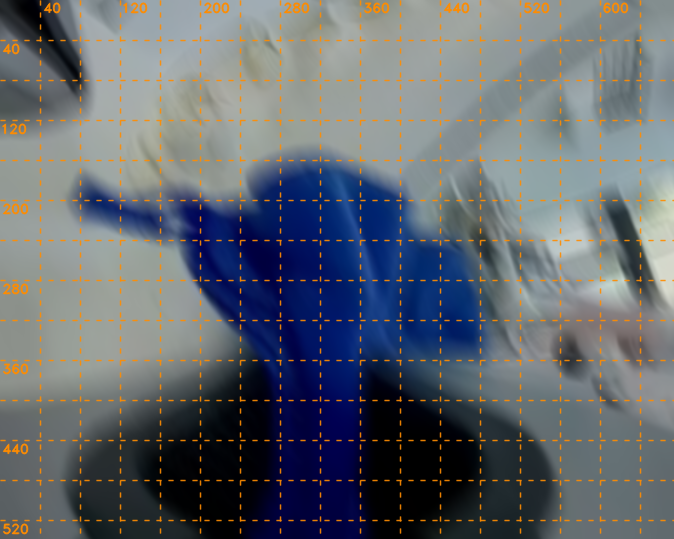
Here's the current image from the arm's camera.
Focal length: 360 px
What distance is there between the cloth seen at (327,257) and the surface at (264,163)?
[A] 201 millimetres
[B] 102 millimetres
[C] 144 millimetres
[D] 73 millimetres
[D] 73 millimetres

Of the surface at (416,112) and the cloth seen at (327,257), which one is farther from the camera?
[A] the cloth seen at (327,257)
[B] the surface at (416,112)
[B] the surface at (416,112)

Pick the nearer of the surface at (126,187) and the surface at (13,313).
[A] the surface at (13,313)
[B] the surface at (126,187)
[A] the surface at (13,313)

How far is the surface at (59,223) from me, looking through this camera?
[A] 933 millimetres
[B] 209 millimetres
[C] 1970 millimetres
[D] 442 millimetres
[B] 209 millimetres

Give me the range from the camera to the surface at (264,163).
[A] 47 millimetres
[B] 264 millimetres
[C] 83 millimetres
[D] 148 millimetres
[D] 148 millimetres

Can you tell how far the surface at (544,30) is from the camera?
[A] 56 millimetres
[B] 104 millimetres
[B] 104 millimetres

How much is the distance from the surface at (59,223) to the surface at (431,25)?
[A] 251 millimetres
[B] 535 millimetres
[A] 251 millimetres

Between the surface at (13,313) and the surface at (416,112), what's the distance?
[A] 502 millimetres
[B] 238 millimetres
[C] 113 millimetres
[B] 238 millimetres

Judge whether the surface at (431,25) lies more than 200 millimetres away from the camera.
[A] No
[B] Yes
[A] No

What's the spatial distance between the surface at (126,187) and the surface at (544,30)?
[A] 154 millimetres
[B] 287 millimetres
[B] 287 millimetres

